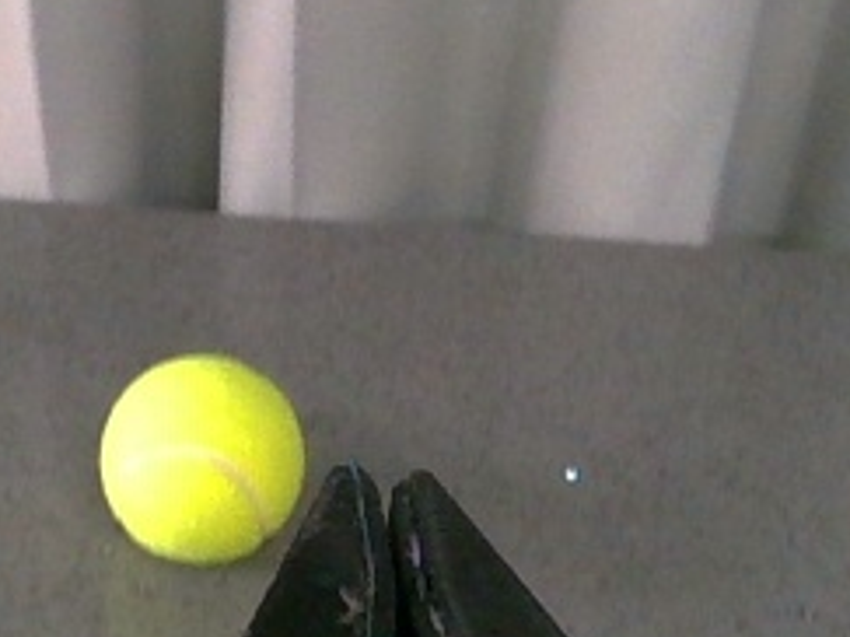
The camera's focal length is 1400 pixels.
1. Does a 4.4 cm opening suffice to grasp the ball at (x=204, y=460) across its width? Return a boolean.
False
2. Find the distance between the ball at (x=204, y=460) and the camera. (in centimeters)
44.0 cm.
